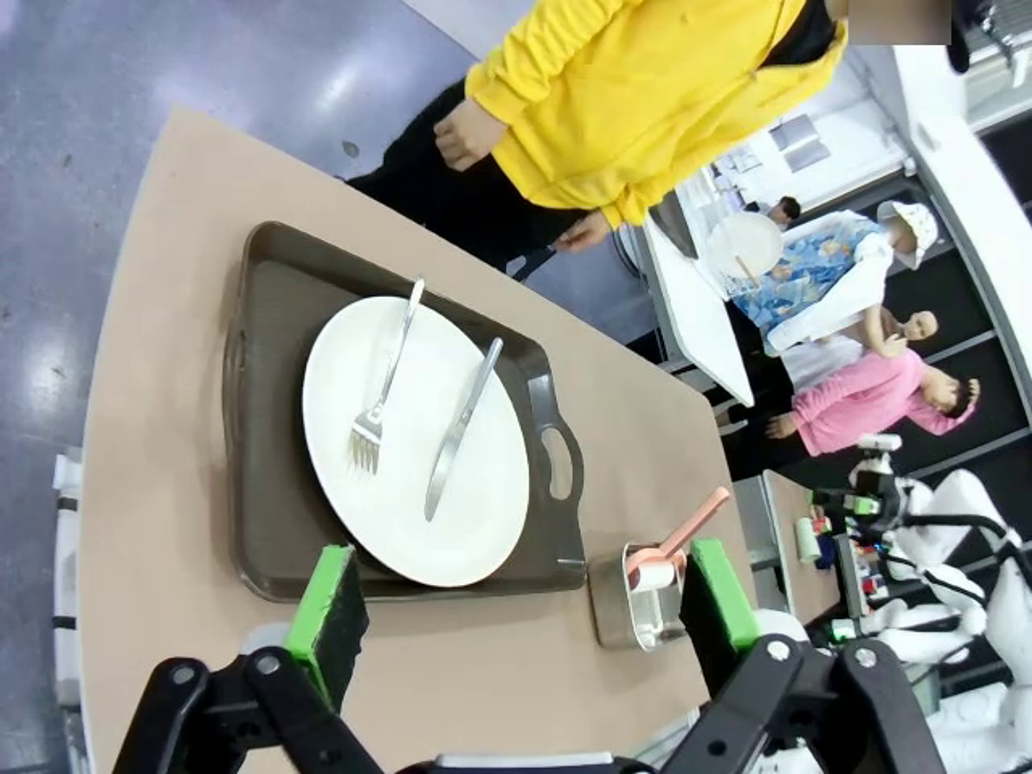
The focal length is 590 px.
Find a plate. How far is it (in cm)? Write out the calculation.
Pixel: (457, 549)
Endpoints: (347, 306), (482, 577)
Span in pixels = √((482 - 347)² + (577 - 306)²) = 303 px
Physical span ≈ 25.2 cm
Distance from the camera = focal length · physical span / span in pixels = 590 · 25.2 / 303 = 49.1 cm
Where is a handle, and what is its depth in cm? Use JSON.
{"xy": [416, 289], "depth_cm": 51.3}
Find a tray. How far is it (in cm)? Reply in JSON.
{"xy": [299, 278], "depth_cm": 45.6}
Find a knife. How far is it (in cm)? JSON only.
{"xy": [453, 439], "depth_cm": 52.2}
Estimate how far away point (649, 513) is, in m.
0.83
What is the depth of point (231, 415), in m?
0.37
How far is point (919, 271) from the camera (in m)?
4.13
